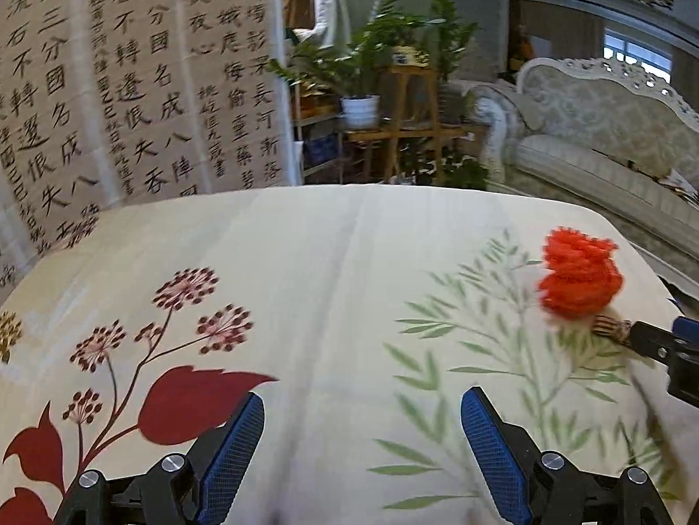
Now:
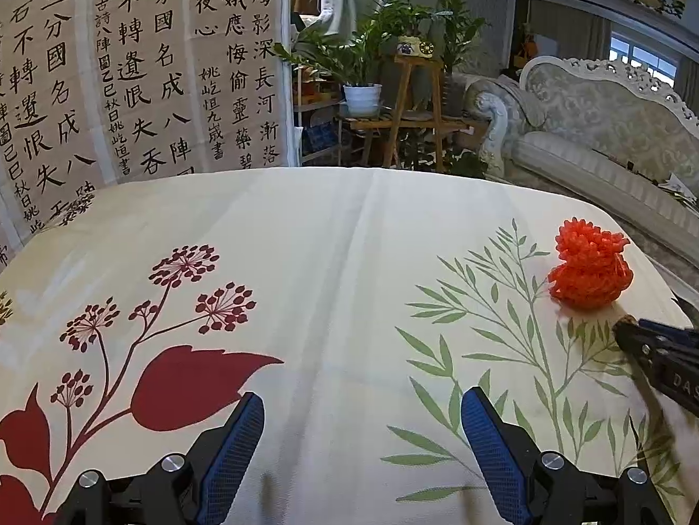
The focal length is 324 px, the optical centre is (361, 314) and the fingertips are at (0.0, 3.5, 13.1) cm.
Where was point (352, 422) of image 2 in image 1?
[341, 436]
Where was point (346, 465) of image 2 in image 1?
[335, 475]
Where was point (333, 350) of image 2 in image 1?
[324, 367]
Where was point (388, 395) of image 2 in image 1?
[375, 410]
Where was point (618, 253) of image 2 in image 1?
[606, 259]
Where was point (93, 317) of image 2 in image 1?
[101, 339]
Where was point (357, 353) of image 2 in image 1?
[346, 370]
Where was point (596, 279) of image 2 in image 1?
[585, 286]
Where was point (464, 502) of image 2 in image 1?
[448, 509]
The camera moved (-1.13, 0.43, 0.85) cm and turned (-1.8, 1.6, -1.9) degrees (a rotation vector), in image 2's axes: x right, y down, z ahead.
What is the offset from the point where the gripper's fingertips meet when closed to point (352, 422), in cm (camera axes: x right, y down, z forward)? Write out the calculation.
Same point in image 1: (341, 436)
Lens distortion: small
Corrected for the turn = (341, 436) rotated by (1.8, -1.6, 1.9) degrees = (328, 424)
Disparity in x = 328 - 352 = -24 px
Pixels from centre = 328 - 361 = -33 px
Depth = (focal length * move right - pixels from centre * move ahead) / disparity = (324 * (-1.13) - (-33) * 0.85) / (-24) = (-366.12 - (-28.05)) / (-24) = -338.07 / (-24) = 14.1 cm
Right of the camera ≈ -0.4 cm
Down from the camera ≈ 4.9 cm
Offset = (right, down, depth) - fingertips = (-0.4, 4.9, 14.1) - (0.0, 3.5, 13.1) = (-0.4, 1.4, 1.0) cm
If I closed now, would that point be between the fingertips? maybe
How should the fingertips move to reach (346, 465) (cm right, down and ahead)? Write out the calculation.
Same point in image 1: (335, 475)
Lens distortion: significant, but it mostly cancels in the depth
Corrected for the turn = (335, 475) rotated by (1.8, -1.6, 1.9) degrees = (321, 462)
Disparity in x = 321 - 346 = -25 px
Pixels from centre = 321 - 361 = -40 px
Depth = (focal length * move right - pixels from centre * move ahead) / disparity = (324 * (-1.13) - (-40) * 0.85) / (-25) = (-366.12 - (-34)) / (-25) = -332.12 / (-25) = 13.3 cm
Right of the camera ≈ -0.7 cm
Down from the camera ≈ 6.7 cm
Offset = (right, down, depth) - fingertips = (-0.7, 6.7, 13.3) - (0.0, 3.5, 13.1) = (-0.7, 3.2, 0.2) cm
If I closed now, would that point be between the fingertips? no
